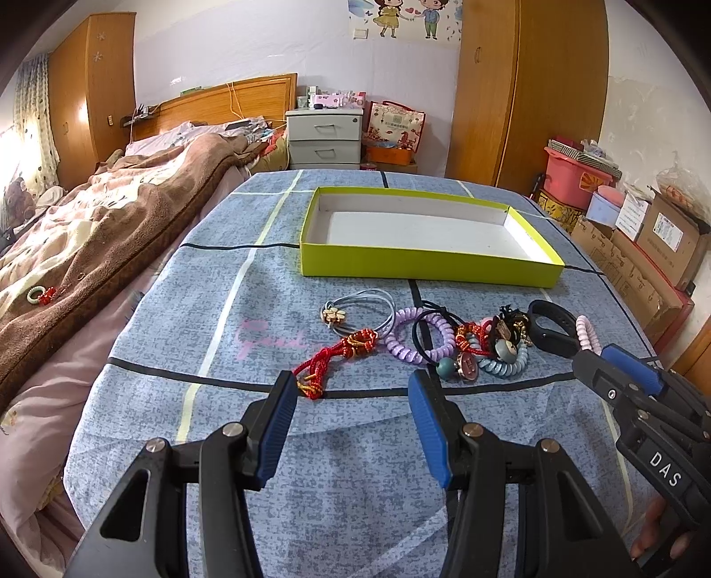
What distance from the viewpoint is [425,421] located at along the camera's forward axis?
91 mm

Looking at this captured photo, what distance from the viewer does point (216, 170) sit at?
66.3 centimetres

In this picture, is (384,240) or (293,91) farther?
(293,91)

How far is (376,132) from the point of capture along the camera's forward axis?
1.431 meters

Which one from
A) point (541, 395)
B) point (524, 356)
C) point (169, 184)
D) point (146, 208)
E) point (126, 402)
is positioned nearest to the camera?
point (126, 402)

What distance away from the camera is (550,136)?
30.51 inches

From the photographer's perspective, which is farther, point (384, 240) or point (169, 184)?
point (169, 184)

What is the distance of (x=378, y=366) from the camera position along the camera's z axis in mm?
174

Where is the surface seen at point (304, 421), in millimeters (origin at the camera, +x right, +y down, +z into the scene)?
(-26, 64, 141)

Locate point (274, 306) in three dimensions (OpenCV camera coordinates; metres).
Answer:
(-0.062, 0.000, 0.216)

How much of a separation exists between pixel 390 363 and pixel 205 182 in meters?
0.730

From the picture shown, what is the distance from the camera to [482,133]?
1.031 meters

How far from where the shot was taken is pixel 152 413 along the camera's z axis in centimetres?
13.2

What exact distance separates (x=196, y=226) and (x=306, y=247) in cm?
19.4

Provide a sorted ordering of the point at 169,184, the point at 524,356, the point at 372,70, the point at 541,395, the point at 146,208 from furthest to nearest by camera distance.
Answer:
the point at 372,70, the point at 169,184, the point at 146,208, the point at 524,356, the point at 541,395

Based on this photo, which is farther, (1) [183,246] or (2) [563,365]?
(1) [183,246]

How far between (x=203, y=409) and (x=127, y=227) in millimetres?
586

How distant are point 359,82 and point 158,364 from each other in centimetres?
188.1

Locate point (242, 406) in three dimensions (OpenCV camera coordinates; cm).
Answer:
(-6.5, 5.9, 14.6)

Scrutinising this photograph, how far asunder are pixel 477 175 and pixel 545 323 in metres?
1.246

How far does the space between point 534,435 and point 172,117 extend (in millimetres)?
2371

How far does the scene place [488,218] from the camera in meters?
0.341

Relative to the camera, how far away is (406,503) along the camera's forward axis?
111mm
